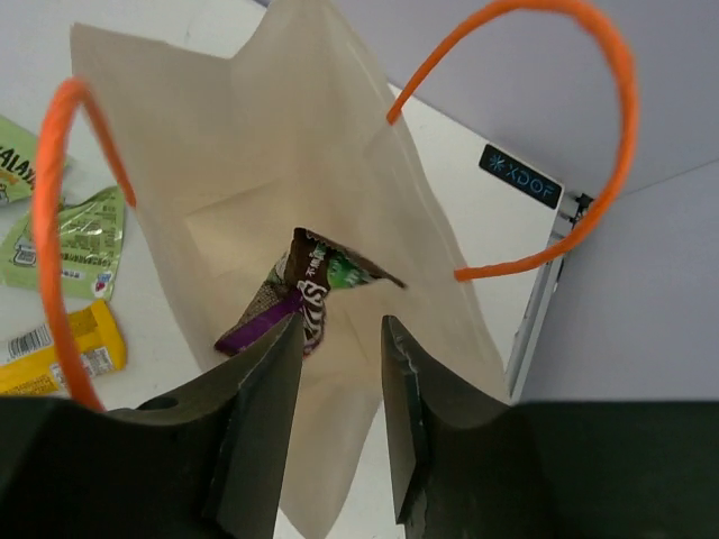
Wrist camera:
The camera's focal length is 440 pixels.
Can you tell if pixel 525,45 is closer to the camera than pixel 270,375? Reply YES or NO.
NO
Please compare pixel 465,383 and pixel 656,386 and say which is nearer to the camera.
Pixel 465,383
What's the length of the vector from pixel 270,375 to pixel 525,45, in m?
0.401m
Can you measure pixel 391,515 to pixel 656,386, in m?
0.265m
